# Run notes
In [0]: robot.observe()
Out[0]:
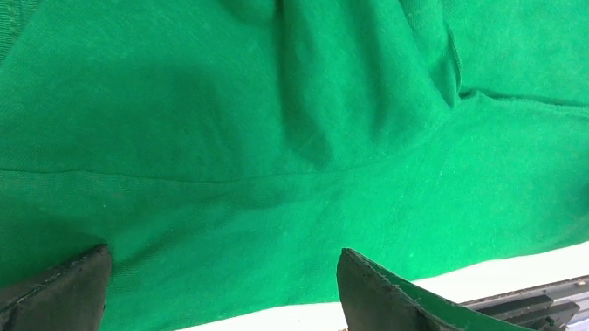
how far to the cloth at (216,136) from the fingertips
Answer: 4.6 cm.
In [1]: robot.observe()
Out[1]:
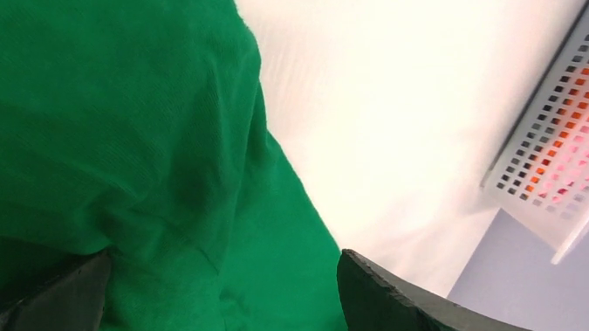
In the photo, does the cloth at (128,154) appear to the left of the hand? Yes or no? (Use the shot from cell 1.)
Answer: Yes.
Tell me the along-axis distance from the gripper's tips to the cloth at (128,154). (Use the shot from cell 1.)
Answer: 0.5 cm.
